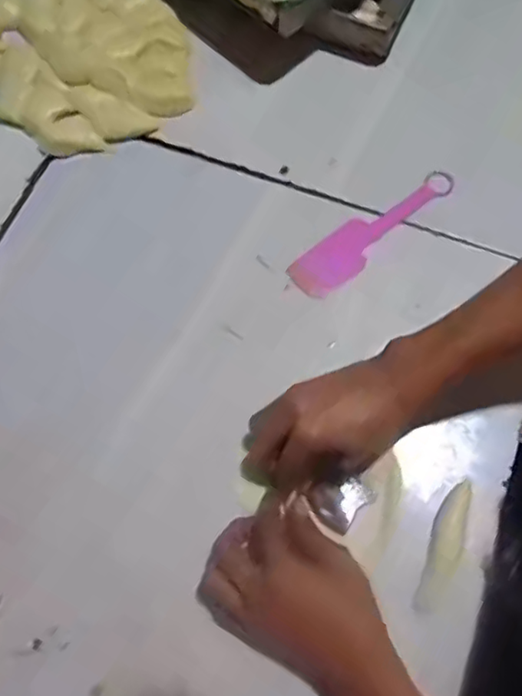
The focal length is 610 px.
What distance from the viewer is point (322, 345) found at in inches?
21.17

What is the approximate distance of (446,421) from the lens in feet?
1.655

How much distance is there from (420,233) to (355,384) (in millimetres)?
193

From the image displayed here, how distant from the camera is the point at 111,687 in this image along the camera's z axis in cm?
46.1

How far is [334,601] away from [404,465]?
5.45 inches

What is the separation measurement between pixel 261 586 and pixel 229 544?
1.91 inches

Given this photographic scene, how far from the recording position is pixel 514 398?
50.0cm

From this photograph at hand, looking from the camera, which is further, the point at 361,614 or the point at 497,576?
the point at 497,576

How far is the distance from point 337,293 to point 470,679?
1.043 ft

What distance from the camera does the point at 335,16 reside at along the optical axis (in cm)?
60.0

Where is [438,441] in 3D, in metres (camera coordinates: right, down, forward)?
(0.149, 0.077, 0.499)

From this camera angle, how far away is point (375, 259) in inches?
21.75

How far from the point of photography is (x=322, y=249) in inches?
22.20

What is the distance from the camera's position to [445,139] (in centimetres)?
72.8

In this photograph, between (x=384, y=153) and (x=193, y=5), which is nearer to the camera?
(x=193, y=5)

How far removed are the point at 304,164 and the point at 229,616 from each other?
1.979 feet

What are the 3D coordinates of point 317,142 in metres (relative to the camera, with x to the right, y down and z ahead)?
(0.079, -0.278, 0.817)

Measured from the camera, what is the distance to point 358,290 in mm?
548

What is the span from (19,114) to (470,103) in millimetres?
480

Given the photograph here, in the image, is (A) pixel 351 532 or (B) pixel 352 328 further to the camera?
(B) pixel 352 328

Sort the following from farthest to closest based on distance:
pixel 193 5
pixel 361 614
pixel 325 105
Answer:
pixel 325 105 > pixel 193 5 > pixel 361 614

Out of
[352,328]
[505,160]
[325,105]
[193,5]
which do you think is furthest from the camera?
[325,105]

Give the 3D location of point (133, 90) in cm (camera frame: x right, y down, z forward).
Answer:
(-12.4, -25.7, 61.9)
